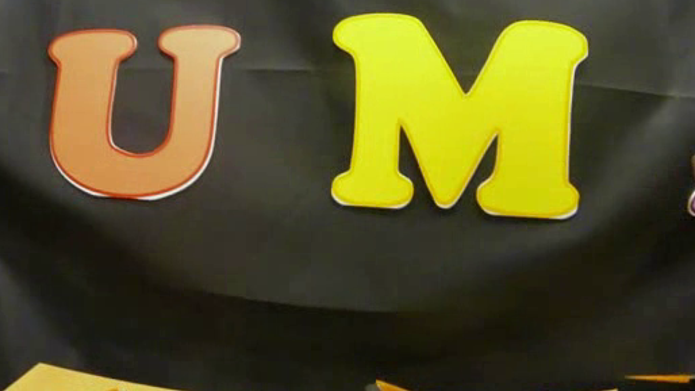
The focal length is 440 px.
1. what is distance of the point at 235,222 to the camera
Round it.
about 52 centimeters
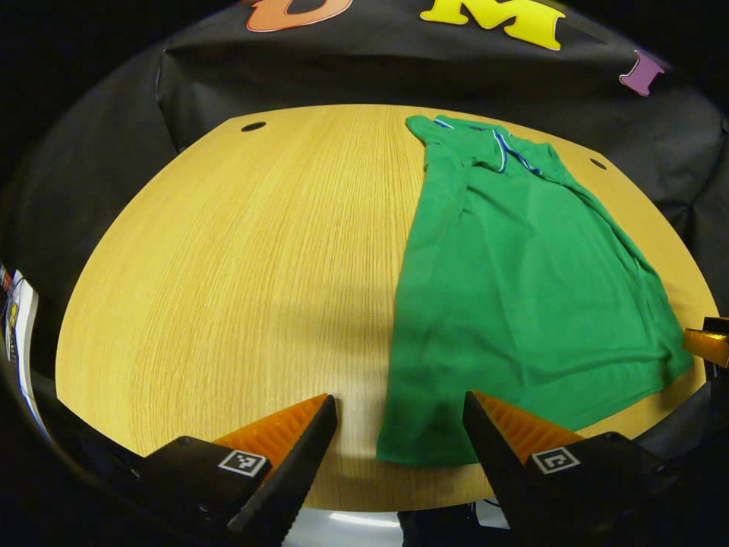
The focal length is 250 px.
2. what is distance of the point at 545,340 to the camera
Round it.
about 14 centimeters
